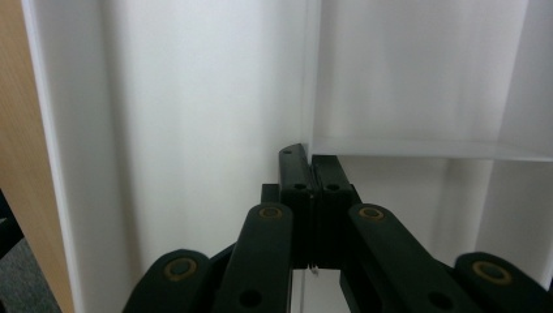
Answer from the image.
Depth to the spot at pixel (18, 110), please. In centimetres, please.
25 cm
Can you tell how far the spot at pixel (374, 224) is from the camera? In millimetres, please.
69 mm
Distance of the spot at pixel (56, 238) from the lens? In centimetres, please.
27 cm
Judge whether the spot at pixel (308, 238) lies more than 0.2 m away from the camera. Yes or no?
No
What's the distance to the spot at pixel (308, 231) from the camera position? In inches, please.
3 in
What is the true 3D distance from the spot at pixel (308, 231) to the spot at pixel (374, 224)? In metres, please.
0.02 m
